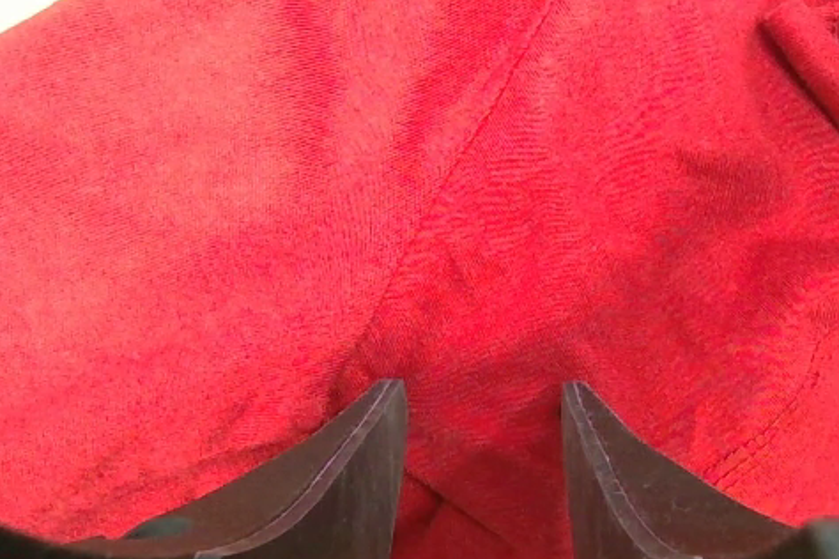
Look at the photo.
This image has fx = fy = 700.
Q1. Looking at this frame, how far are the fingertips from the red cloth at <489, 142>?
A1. Approximately 5.4 centimetres.

